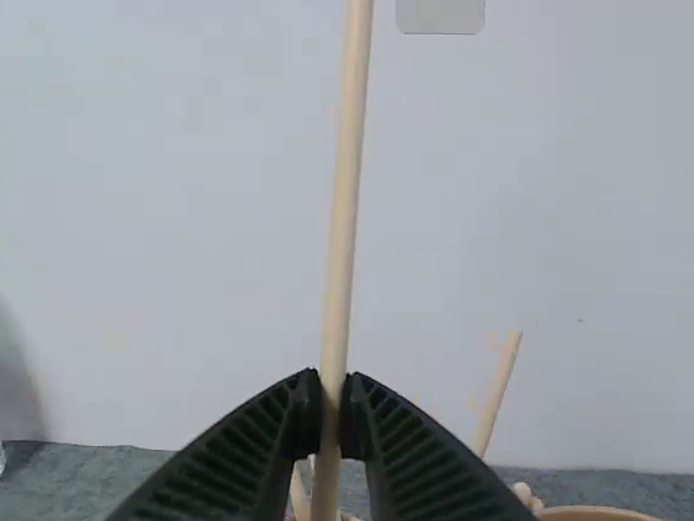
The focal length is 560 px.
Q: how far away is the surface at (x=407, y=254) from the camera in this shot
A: 16.4 inches
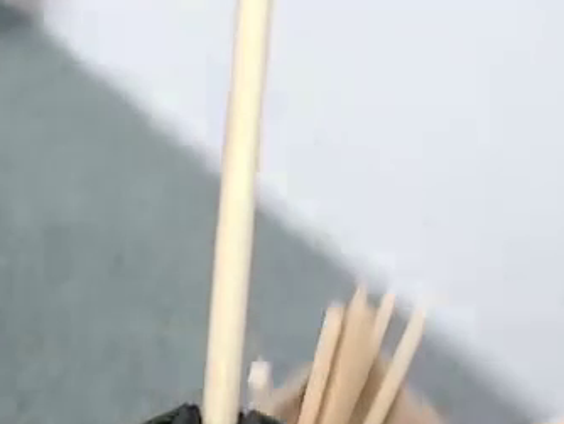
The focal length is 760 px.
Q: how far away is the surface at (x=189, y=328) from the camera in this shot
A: 17.1 inches
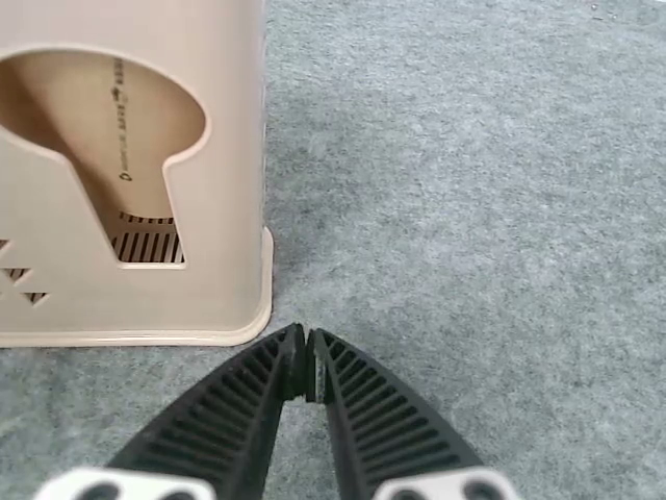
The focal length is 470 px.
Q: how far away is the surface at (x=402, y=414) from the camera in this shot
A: 3.8 inches
